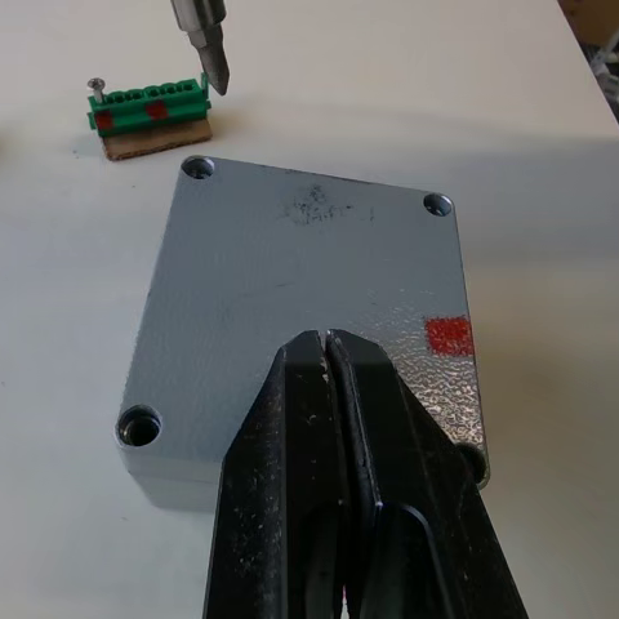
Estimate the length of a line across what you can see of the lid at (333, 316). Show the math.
Actual size ≈ 7.5 cm
Edge pixels: (137, 341), (466, 300)
Apparent size = √((466 - 137)² + (341 - 300)²) = 332 px
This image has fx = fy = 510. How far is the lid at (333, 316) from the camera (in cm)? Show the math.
Distance = focal length × actual size / apparent size = 510 × 7.5 / 332 = 11.5 cm
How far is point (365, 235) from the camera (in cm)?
12.5
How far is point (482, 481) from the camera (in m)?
0.092
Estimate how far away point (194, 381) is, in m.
0.100
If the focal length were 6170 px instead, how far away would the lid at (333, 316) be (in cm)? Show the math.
Distance = focal length × actual size / apparent size = 6170 × 7.5 / 332 = 139.4 cm
